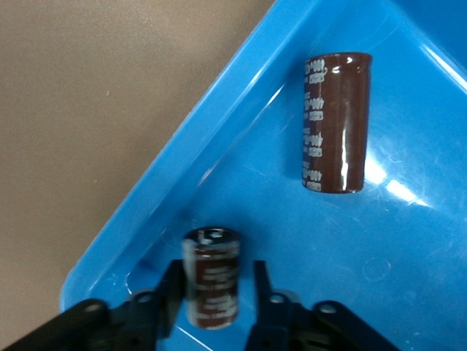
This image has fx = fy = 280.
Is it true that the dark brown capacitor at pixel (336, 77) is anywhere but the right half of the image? No
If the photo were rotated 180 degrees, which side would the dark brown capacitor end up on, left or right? Left
